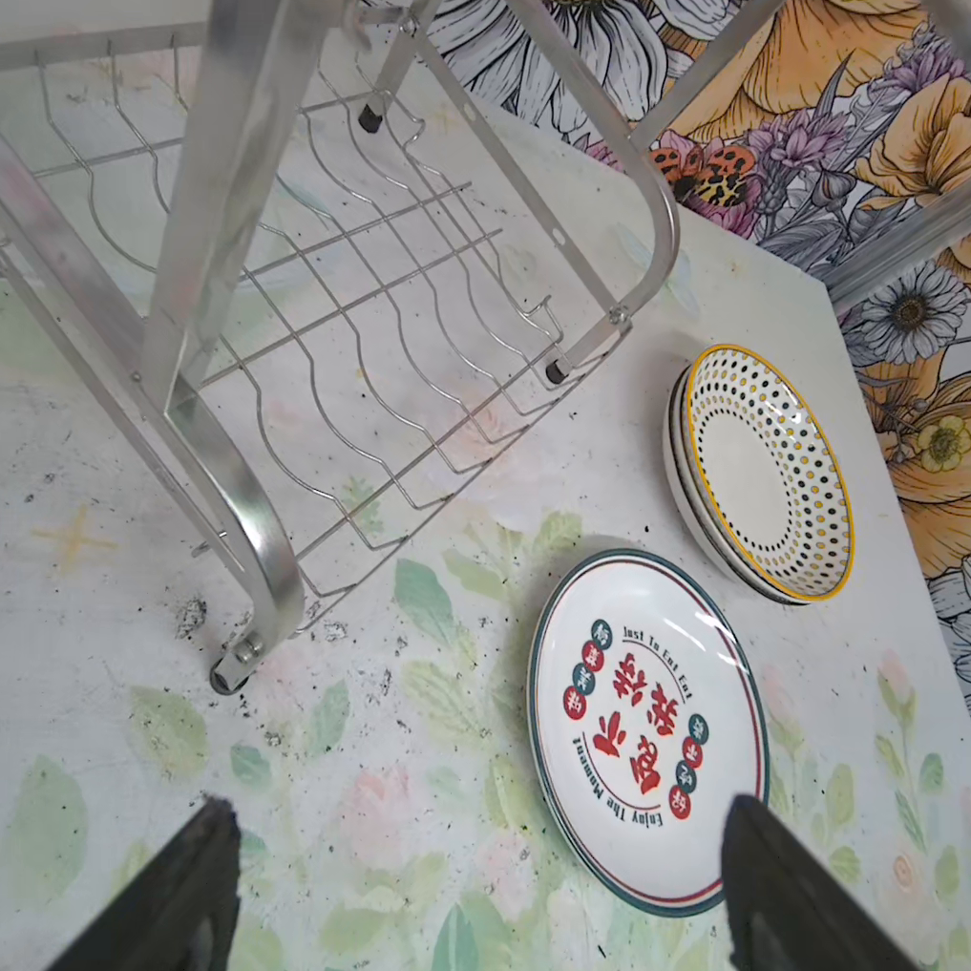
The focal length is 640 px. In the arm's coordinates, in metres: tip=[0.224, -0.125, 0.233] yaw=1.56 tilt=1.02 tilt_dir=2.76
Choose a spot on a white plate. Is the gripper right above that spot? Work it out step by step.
White plate: at (644, 773)
Spot straight below the gripper: (211, 817)
Offset right in the image ≈ 0.247 m
Offset up in the image ≈ 0.020 m
Image right, in the arm's axes = (cos(yaw), sin(yaw)) = (cos(1.56), sin(1.56)) = (0.011, 1.000)
Image up, in the arm's axes = (-sin(yaw), cos(yaw)) = (-1.000, 0.011)
Move = offset right * image right + offset up * image up = 0.247 * (0.011, 1.000) + 0.020 * (-1.000, 0.011) = (-0.017, 0.247) m
Goal = tip + move = (0.224, -0.125) + (-0.017, 0.247) = (0.207, 0.122) m
Length of the move = sqrt((-0.017)^2 + 0.247^2) = 0.248 m
Lined up (within 0.02 m)? 0.248 >= 0.02, so no
